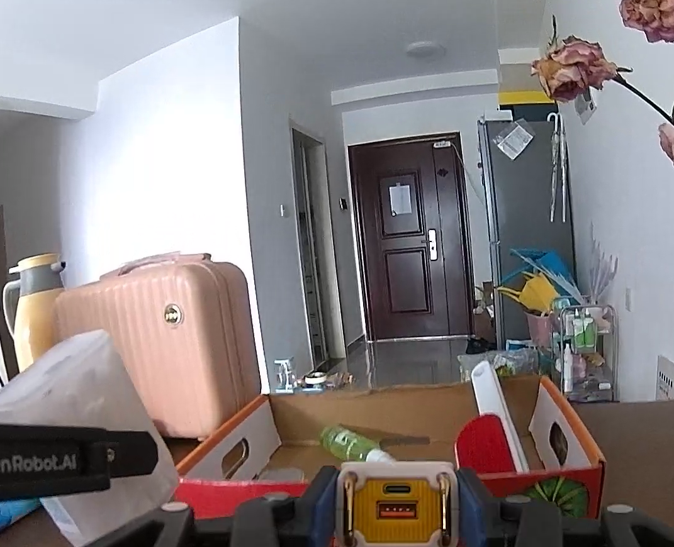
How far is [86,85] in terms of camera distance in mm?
3228

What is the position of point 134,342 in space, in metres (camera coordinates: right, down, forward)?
(-0.279, 0.083, 0.596)

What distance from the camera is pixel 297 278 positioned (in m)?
3.650

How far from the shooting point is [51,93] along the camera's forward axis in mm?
2893

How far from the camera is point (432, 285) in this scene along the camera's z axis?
4.826m

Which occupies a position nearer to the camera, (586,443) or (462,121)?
(586,443)

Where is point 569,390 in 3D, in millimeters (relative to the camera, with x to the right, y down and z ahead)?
(1023, 489, 1836)

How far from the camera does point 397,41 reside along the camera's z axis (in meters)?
3.576

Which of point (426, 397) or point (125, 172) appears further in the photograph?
point (125, 172)

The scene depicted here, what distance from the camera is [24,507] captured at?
0.399 m

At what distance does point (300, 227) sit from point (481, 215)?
1901 mm

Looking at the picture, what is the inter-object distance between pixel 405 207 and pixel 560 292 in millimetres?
2736

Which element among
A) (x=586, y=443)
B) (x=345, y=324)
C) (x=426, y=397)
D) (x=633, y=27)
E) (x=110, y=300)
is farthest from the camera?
(x=345, y=324)

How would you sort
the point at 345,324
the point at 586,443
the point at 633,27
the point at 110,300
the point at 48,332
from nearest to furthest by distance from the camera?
1. the point at 586,443
2. the point at 633,27
3. the point at 110,300
4. the point at 48,332
5. the point at 345,324

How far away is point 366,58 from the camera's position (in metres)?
3.927

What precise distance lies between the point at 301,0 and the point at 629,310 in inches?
106.46

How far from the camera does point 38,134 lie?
3.587 metres

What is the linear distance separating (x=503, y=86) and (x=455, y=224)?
1612 millimetres

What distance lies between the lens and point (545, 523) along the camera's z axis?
7.2cm

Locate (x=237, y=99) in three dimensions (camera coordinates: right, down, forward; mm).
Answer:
(-670, -1170, 2913)

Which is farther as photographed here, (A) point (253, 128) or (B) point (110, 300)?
(A) point (253, 128)

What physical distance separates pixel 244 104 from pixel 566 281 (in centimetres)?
227.1

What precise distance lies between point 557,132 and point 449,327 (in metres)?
2.571
